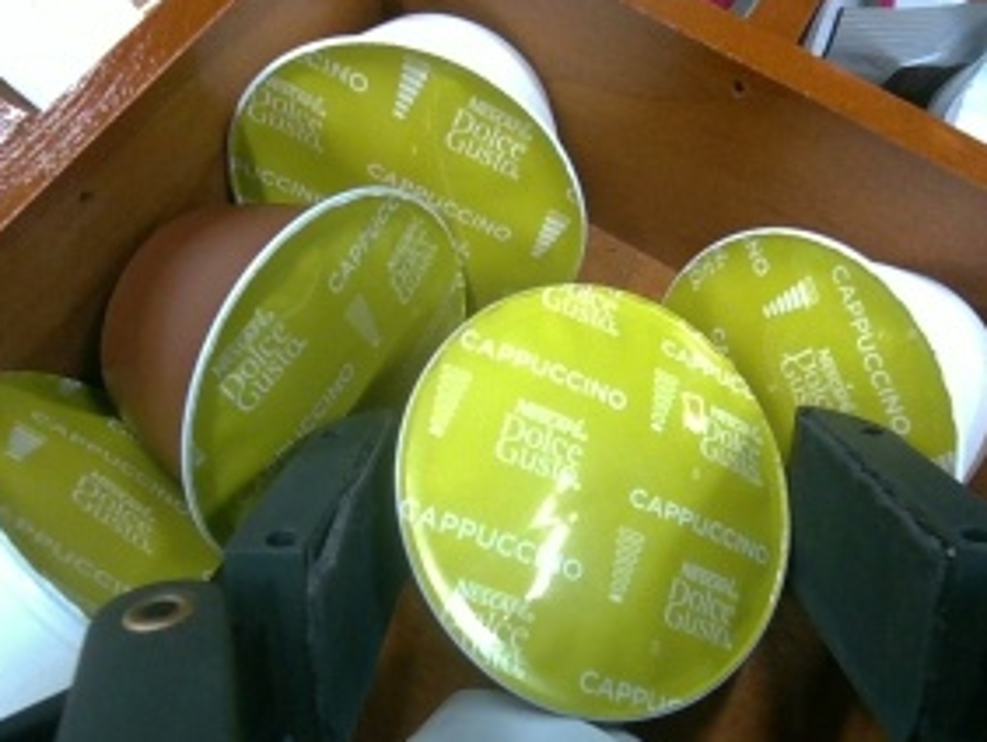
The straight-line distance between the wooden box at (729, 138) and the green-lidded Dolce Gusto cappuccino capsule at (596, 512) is 7cm.
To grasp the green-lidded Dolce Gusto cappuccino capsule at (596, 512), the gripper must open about 4cm.
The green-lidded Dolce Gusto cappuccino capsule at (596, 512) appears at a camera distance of 8cm.
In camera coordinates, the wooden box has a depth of 11cm.
